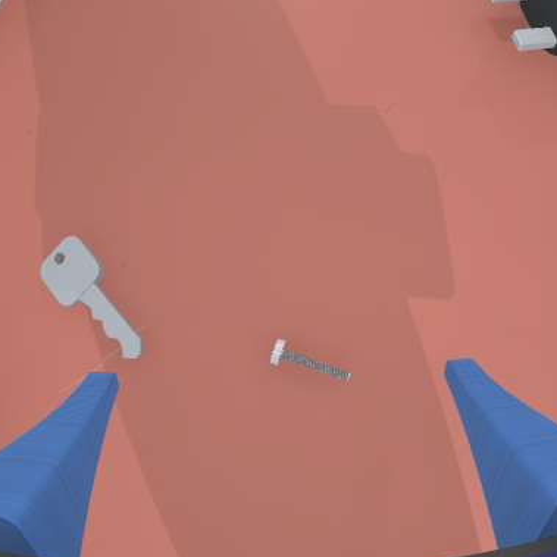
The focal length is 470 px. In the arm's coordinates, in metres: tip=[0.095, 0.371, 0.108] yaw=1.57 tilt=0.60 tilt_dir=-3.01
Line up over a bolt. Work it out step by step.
Bolt: at (304, 360)
Where the gripper would land if lowered vertically: (289, 369)
Error right in the picture ≈ 0.005 m
Error up in the picture ≈ 0.003 m
Picture right, in the arm's axes = (cos(yaw), sin(yaw)) = (cos(1.57), sin(1.57)) = (0.001, 1.000)
Picture up, in the arm's axes = (-sin(yaw), cos(yaw)) = (-1.000, 0.001)
Move = error right × picture right + error up × picture up = 0.005 × (0.001, 1.000) + 0.003 × (-1.000, 0.001) = (-0.003, 0.005) m
Goal = tip + move = (0.095, 0.371) + (-0.003, 0.005) = (0.092, 0.376) m
Length of the move = √((-0.003)² + 0.005²) = 0.006 m
Lined up before moving (within 0.02 m)? 0.006 < 0.02, so yes
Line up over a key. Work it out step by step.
Key: at (85, 288)
Where the gripper would land if lowered vertically: (289, 369)
Error right in the picture ≈ -0.063 m
Error up in the picture ≈ 0.026 m
Picture right, in the arm's axes = (cos(yaw), sin(yaw)) = (cos(1.57), sin(1.57)) = (0.001, 1.000)
Picture up, in the arm's axes = (-sin(yaw), cos(yaw)) = (-1.000, 0.001)
Move = error right × picture right + error up × picture up = -0.063 × (0.001, 1.000) + 0.026 × (-1.000, 0.001) = (-0.026, -0.063) m
Goal = tip + move = (0.095, 0.371) + (-0.026, -0.063) = (0.069, 0.308) m
Length of the move = √((-0.026)² + (-0.063)²) = 0.068 m
Lined up before moving (within 0.02 m)? 0.068 ≥ 0.02, so no
